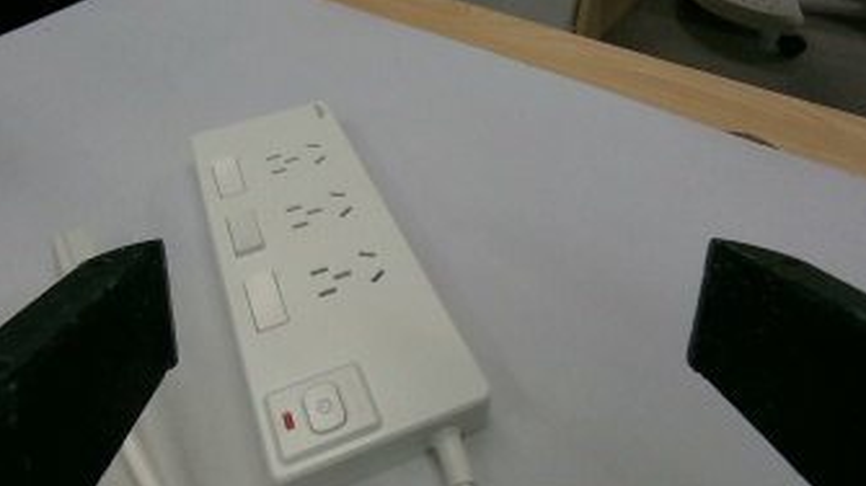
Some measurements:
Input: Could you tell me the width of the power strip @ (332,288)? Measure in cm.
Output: 8.2
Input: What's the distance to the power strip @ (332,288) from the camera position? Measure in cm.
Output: 24.6
